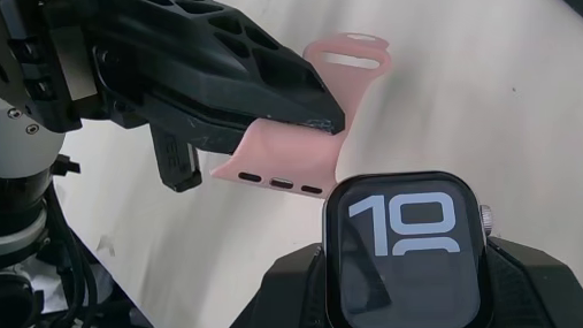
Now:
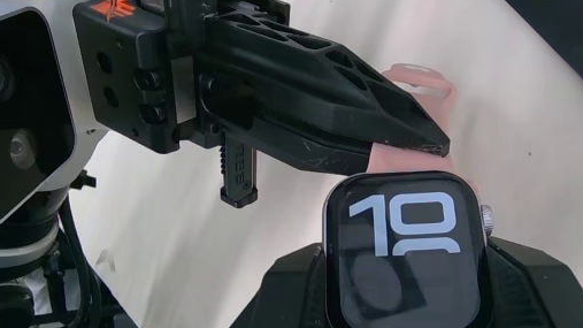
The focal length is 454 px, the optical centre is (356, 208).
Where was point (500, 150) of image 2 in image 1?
[477, 102]
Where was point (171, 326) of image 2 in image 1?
[167, 307]
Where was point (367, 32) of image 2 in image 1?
out of view
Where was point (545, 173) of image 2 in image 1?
[524, 123]
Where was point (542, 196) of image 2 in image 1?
[521, 148]
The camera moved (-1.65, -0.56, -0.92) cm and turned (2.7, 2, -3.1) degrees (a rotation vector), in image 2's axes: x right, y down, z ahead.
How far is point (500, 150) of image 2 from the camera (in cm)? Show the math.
Match in image 1: (477, 102)
Lens distortion: small
Corrected for the turn = (477, 102) rotated by (-2.7, -2, 3.1) degrees = (464, 131)
Shift in x = 464 - 500 = -36 px
Pixels from centre = 464 - 356 = 108 px
Depth = (focal length * move right - pixels from centre * move ahead) / shift = (454 * (-1.65) - 108 * (-0.92)) / (-36) = (-749.1 - (-99.36)) / (-36) = -649.74 / (-36) = 18.0 cm
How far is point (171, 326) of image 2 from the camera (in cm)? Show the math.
Match in image 1: (167, 307)
Lens distortion: small
Corrected for the turn = (167, 307) rotated by (-2.7, -2, 3.1) degrees = (140, 320)
Shift in x = 140 - 171 = -31 px
Pixels from centre = 140 - 356 = -216 px
Depth = (focal length * move right - pixels from centre * move ahead) / shift = (454 * (-1.65) - (-216) * (-0.92)) / (-31) = (-749.1 - 198.72) / (-31) = -947.82 / (-31) = 30.6 cm
